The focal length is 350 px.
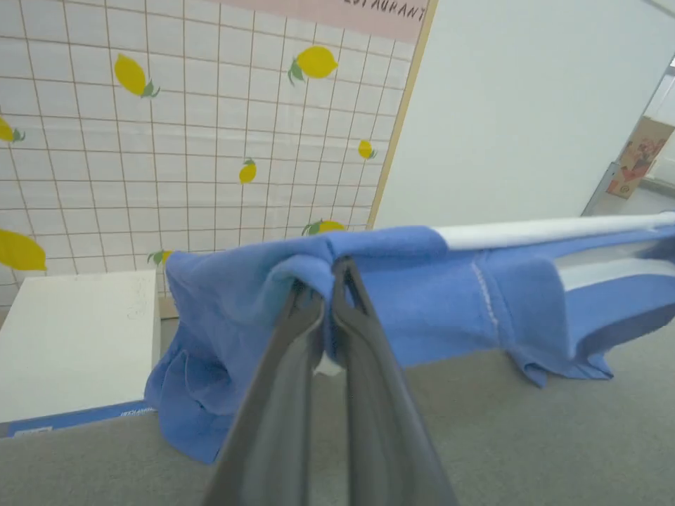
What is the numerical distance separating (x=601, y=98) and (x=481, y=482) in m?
1.335

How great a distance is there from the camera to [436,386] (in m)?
0.316

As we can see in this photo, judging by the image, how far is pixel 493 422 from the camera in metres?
0.285

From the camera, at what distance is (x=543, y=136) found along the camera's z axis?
43.88 inches

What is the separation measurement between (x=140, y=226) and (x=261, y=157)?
0.254m

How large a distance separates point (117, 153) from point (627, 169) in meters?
2.813

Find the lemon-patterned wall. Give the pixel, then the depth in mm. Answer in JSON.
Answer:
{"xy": [77, 141], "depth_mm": 482}

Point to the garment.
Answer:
(428, 294)

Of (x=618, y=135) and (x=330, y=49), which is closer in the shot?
(x=330, y=49)

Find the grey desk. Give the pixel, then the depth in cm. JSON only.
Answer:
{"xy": [569, 435], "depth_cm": 28.7}

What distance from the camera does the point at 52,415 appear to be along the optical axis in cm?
41.0

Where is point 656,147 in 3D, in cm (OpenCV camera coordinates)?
(196.7, -64.9, 213.7)

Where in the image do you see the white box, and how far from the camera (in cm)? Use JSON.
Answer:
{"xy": [70, 337], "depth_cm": 50.3}

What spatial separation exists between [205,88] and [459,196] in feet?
2.815

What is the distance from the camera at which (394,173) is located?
0.962 meters

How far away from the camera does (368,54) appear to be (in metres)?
0.583

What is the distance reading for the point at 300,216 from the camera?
28.47 inches

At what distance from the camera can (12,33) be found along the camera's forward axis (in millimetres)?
380

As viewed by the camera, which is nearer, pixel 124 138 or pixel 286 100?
pixel 124 138

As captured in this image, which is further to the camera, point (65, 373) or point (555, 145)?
point (555, 145)

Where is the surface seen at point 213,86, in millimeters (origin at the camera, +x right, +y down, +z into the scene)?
(-194, -263, 514)
